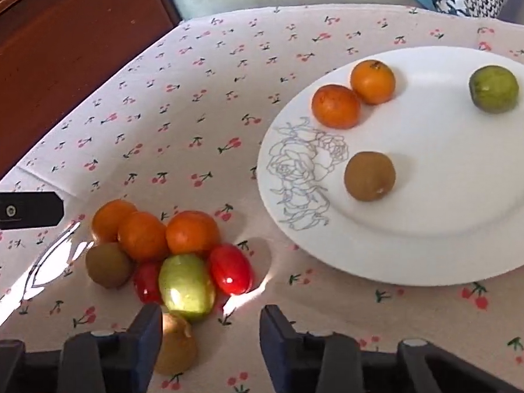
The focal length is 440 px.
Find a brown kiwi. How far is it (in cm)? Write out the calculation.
Location: (369, 175)
Edges: (370, 151), (370, 202)
Size in the image = 202 - 151 = 51 px
Actual size ≈ 2.6 cm
Distance = focal length × actual size / size in the image = 440 × 2.6 / 51 = 22.4 cm
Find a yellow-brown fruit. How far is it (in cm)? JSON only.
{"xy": [178, 347], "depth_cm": 19.5}
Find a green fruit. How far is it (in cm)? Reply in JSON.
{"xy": [493, 87], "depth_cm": 20.8}
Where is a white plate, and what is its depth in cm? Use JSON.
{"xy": [506, 228], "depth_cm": 16.8}
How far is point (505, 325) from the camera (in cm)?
15.0
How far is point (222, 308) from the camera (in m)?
0.219
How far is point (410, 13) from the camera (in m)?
0.332
